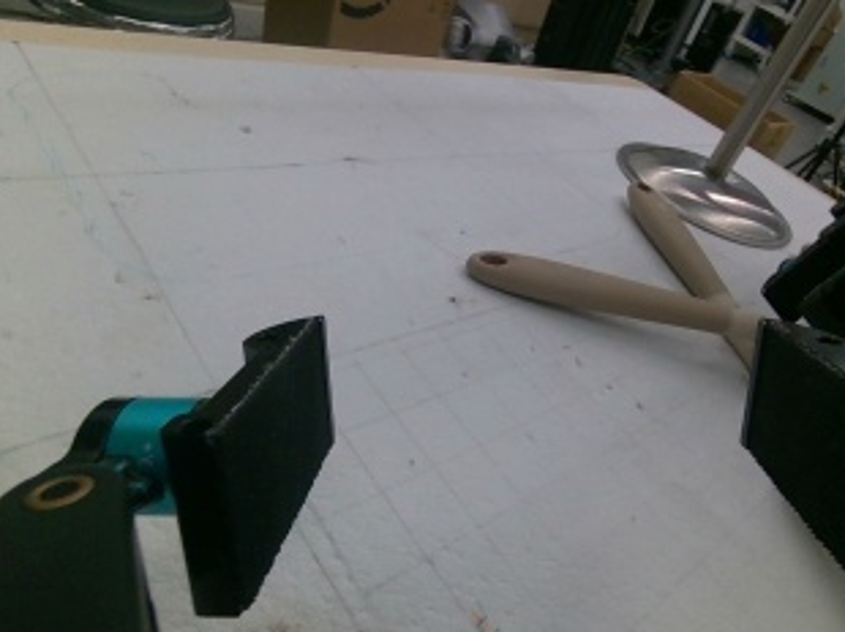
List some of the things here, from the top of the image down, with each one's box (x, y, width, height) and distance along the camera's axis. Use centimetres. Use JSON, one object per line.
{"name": "metal stand", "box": [660, 0, 177, 248], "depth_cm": 43.9}
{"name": "cardboard box", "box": [668, 71, 125, 87], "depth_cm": 214.9}
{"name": "beige kitchen utensil", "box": [466, 251, 292, 114], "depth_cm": 26.6}

